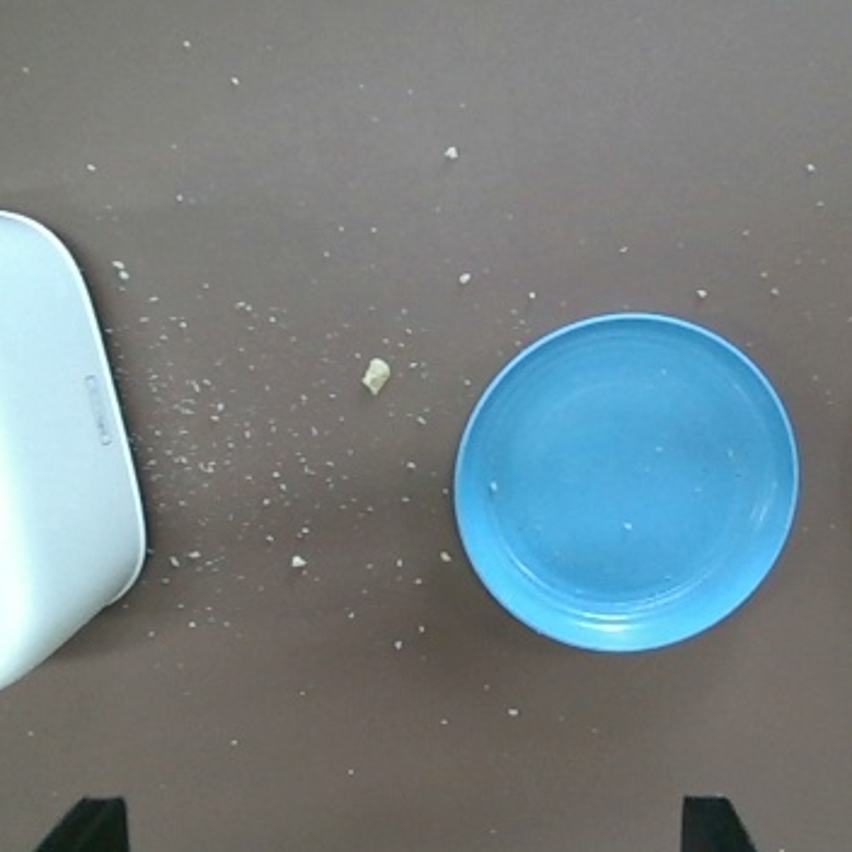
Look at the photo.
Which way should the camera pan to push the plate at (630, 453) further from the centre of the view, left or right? left
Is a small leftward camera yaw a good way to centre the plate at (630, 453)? no
